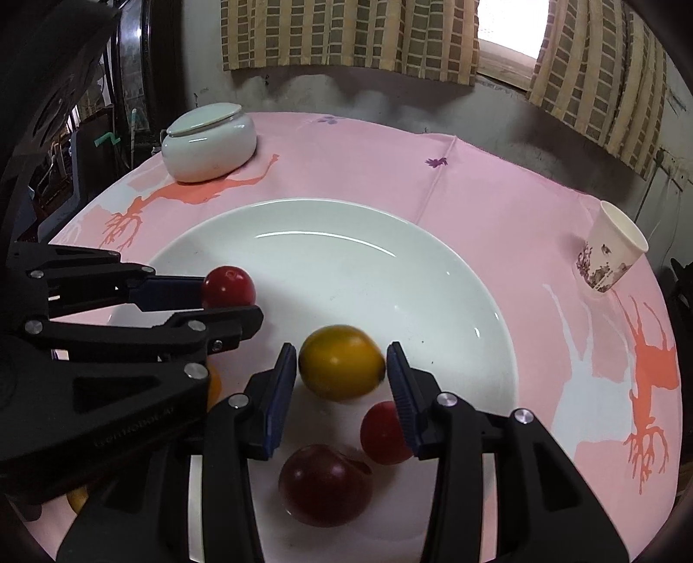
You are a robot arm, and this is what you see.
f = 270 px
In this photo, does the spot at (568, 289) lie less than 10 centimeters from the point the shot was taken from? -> no
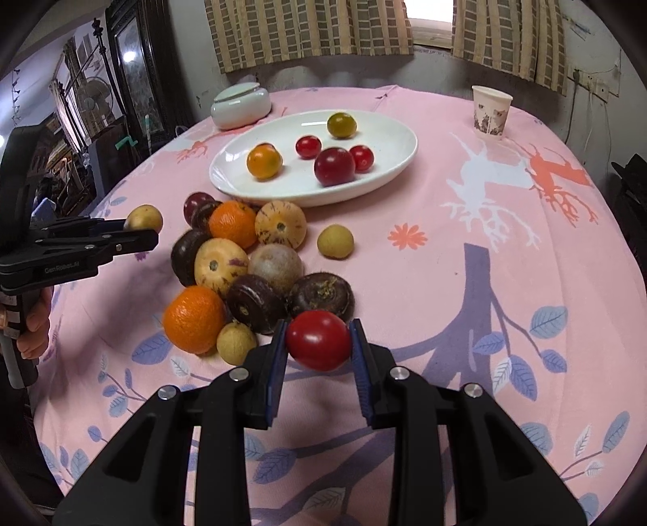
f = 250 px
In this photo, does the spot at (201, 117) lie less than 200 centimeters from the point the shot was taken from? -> yes
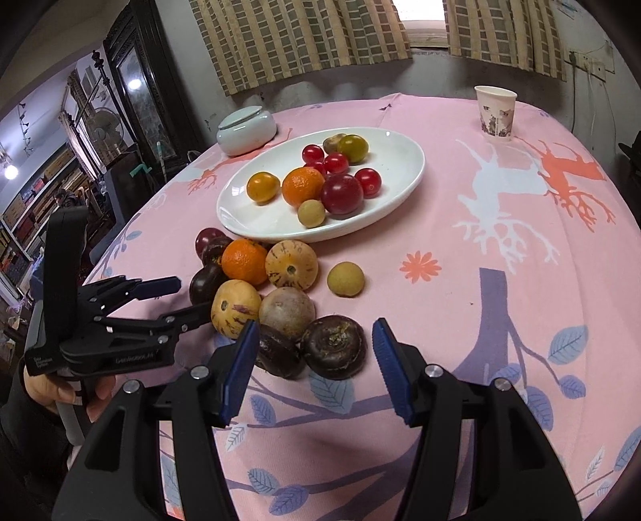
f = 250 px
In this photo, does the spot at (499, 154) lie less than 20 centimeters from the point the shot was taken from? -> no
